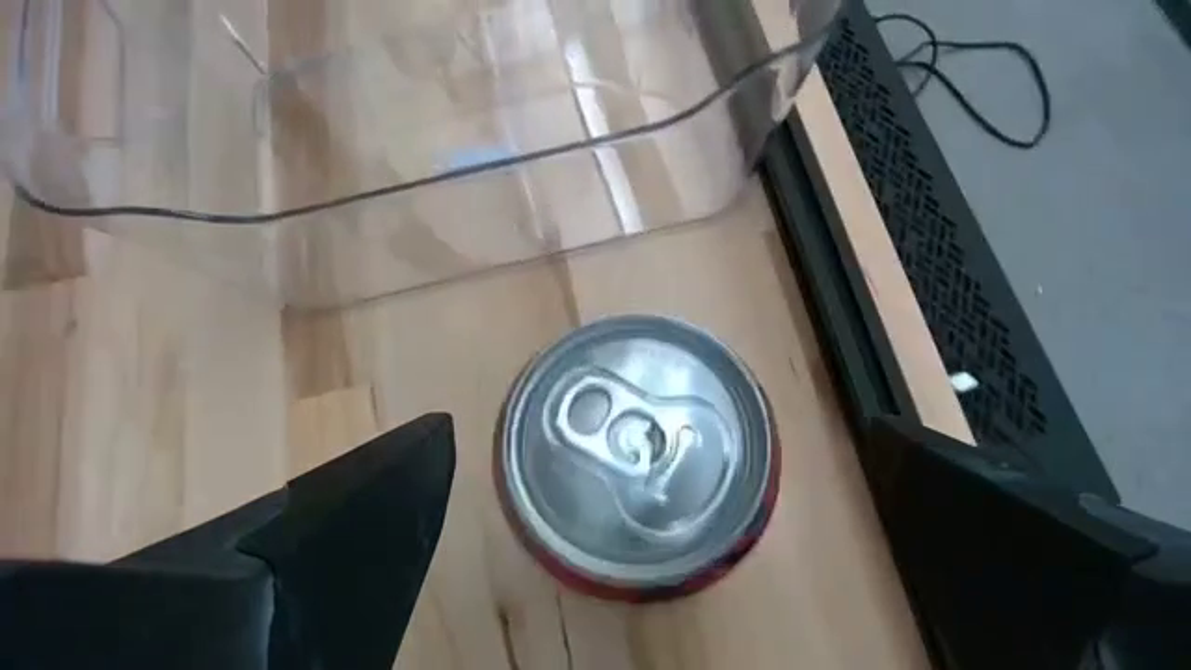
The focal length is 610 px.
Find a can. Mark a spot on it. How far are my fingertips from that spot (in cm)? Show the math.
Where the fingertips would meet: pixel (662, 442), depth ≈ 10.9 cm
Can: pixel (639, 458), depth ≈ 12.0 cm
Ahead = object depth − fingertip depth = 12.0 − 10.9 = 1.1 cm
Right of the fingertips ≈ -0.3 cm
Down from the fingertips ≈ 0.5 cm
Total distance = √(ahead² + right² + down²) = √(1.1² + (-0.3)² + 0.5²) = 1.2 cm
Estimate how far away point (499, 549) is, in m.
0.232
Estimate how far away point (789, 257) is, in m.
0.263
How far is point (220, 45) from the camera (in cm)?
32.3
